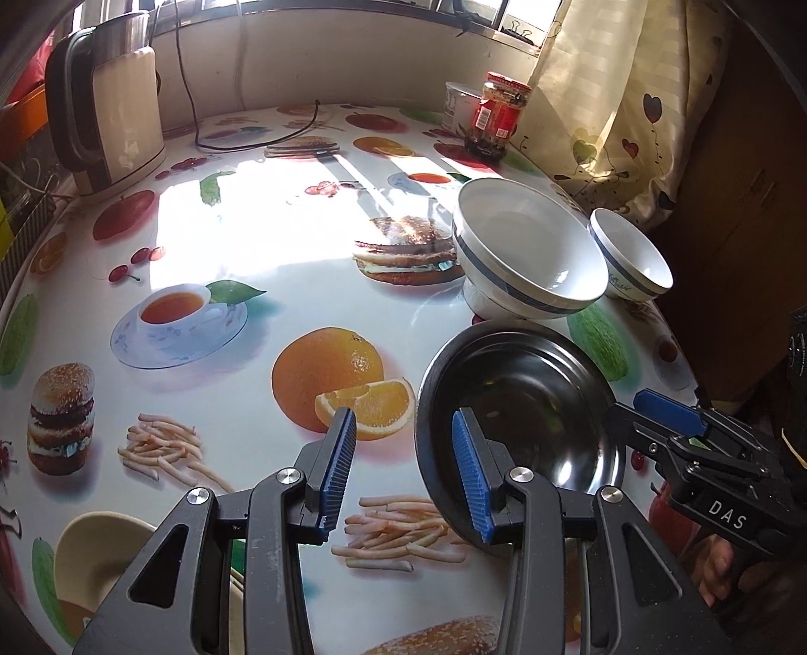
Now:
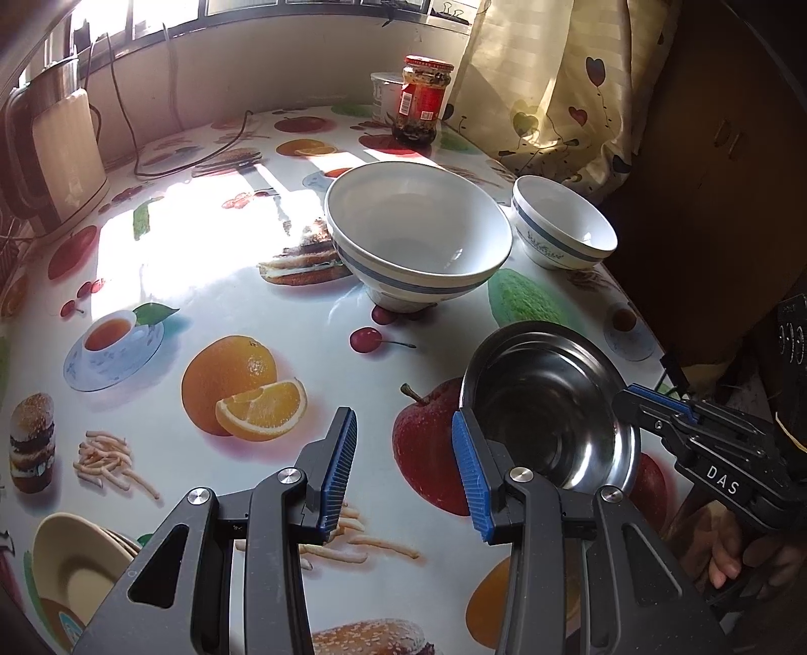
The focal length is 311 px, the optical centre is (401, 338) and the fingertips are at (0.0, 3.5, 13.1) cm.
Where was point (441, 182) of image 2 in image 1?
[543, 206]
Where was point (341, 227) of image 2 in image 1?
[475, 232]
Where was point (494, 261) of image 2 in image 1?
[598, 289]
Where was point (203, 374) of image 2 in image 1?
[299, 365]
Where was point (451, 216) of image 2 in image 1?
[549, 239]
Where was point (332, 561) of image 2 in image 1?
[433, 561]
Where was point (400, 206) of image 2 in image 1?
[505, 222]
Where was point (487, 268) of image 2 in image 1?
[596, 295]
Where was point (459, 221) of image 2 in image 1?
[557, 246]
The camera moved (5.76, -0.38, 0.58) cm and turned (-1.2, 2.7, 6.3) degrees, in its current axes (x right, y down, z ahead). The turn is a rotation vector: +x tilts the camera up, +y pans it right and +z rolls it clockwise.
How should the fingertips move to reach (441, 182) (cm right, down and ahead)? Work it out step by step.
In image 1: (543, 206)
Lens distortion: too large to triangulate
Depth by eye ≈ 20.0 cm
Right of the camera ≈ 2.8 cm
Down from the camera ≈ -11.1 cm
From the fingertips = (right, down, depth) - fingertips = (2.8, -11.1, 20.0) - (0.0, 3.5, 13.1) = (2.8, -14.6, 6.9) cm
If I closed now, would that point be between the fingertips? no
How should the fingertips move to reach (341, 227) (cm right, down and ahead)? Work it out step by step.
In image 1: (475, 232)
Lens distortion: small
With the camera's turn undone = (475, 232) rotated by (1.2, -2.7, -6.3) degrees = (448, 219)
Shift in x = 448 - 341 = 107 px
Pixels from centre = 448 - 401 = 47 px
Depth = (focal length * move right - pixels from centre * move ahead) / shift = (311 * 5.76 - 47 * 0.58) / 107 = (1791.36 - 27.26) / 107 = 1764.1 / 107 = 16.5 cm
Right of the camera ≈ -3.4 cm
Down from the camera ≈ -6.2 cm
From the fingertips = (right, down, depth) - fingertips = (-3.4, -6.2, 16.5) - (0.0, 3.5, 13.1) = (-3.4, -9.7, 3.4) cm
If I closed now, would that point be between the fingertips? no
